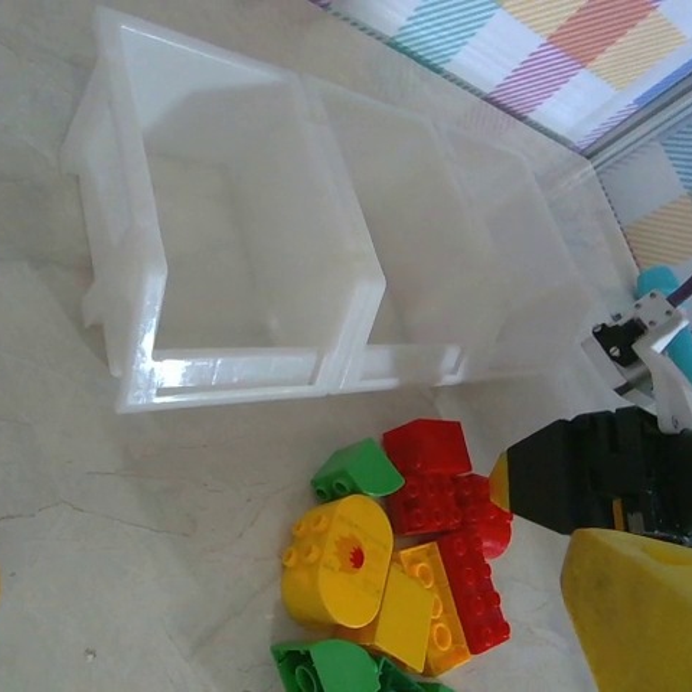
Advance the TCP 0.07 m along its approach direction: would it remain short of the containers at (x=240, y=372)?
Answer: Yes.
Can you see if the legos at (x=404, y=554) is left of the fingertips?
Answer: No.
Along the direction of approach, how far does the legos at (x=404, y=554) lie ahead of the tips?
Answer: 6 in in the pointing direction.
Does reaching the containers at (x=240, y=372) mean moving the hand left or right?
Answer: left
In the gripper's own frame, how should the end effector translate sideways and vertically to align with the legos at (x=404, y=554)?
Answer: The sideways and vertical offset from the gripper's axis to the legos at (x=404, y=554) is 3 in to the right and 7 in down.
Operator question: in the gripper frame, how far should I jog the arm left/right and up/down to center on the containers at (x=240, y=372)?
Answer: Move the gripper 1 in to the left and 2 in down.
